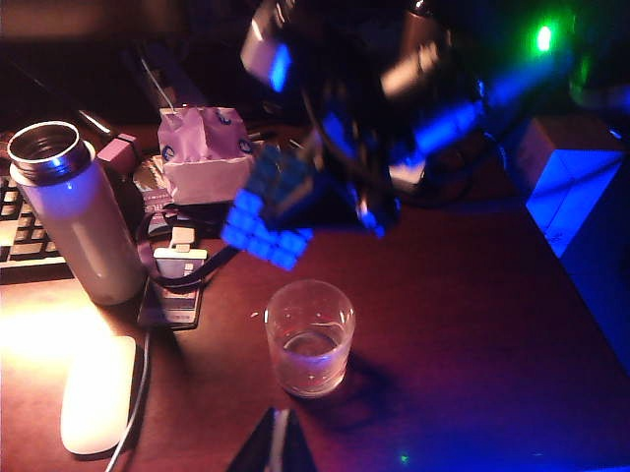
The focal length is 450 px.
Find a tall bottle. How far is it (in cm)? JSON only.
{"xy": [66, 189], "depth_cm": 37.0}
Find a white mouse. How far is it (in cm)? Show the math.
Location: (96, 395)
Edge pixels: (90, 453), (103, 341)
Apparent span = √((103 − 90)² + (453 − 341)²) = 113 px
Real span ≈ 10.6 cm
Depth = focal length × real span / apparent span = 450 × 10.6 / 113 = 42.2 cm
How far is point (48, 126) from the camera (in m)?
0.376
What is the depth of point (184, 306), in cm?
49.2
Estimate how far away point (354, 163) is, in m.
0.231
